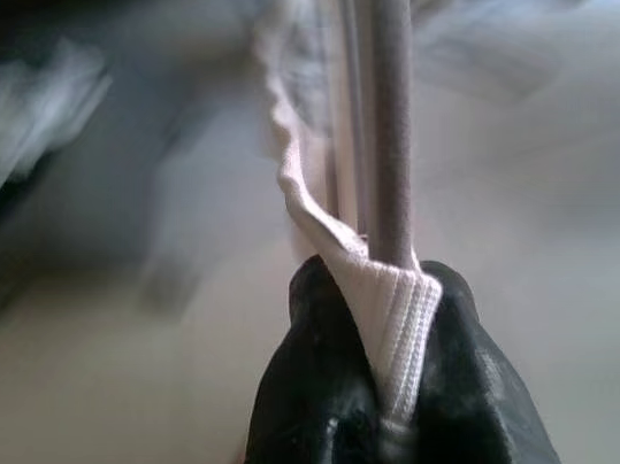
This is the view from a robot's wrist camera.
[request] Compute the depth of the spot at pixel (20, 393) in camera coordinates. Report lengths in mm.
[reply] Somewhere near 898 mm.
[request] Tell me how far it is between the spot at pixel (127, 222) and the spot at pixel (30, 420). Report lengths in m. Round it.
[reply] Around 0.40 m, point to point.
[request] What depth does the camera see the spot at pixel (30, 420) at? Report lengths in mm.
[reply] The depth is 873 mm.
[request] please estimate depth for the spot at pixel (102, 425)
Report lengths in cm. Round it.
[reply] Roughly 84 cm from the viewpoint.
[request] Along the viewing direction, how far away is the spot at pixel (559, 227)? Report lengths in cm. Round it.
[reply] Somewhere near 79 cm.
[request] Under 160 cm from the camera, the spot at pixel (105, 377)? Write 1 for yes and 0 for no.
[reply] 1
